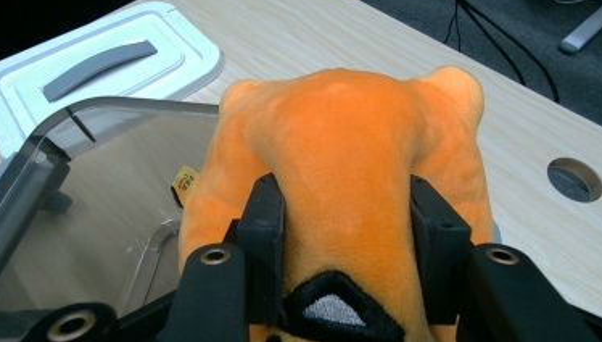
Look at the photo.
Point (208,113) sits 21.1 cm from the camera.
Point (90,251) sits 29.6 cm from the camera.
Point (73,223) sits 30.9 cm from the camera.
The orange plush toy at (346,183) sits 8.0 cm from the camera.
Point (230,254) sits 7.0 cm from the camera.
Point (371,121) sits 8.7 cm from the camera.
